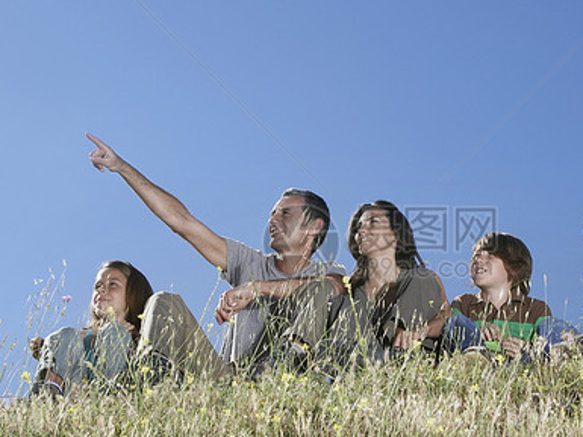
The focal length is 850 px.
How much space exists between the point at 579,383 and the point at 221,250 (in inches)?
138

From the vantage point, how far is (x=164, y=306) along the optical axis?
6.83 m

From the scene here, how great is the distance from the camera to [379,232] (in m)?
7.32

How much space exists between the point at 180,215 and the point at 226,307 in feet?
3.65

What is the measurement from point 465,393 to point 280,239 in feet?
8.68

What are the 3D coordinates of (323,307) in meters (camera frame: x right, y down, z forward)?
(0.26, 0.73, 6.86)

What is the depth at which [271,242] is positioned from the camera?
7787mm

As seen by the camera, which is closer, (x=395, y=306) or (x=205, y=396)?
(x=205, y=396)

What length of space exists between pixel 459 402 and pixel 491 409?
0.19 meters

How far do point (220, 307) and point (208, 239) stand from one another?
0.81 m

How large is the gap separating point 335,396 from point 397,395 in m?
0.40

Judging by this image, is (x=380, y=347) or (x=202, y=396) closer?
(x=202, y=396)

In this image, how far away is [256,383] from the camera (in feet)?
20.6

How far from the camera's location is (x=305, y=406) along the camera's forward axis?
17.0 feet

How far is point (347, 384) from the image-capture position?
564cm

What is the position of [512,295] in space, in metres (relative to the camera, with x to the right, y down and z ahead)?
(1.90, 0.67, 7.16)

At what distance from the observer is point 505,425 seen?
183 inches

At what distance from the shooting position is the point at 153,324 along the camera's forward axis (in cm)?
679

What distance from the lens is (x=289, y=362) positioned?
6.47 metres

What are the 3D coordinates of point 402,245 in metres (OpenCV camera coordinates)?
(0.96, 0.24, 7.33)

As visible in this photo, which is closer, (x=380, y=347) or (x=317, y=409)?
(x=317, y=409)
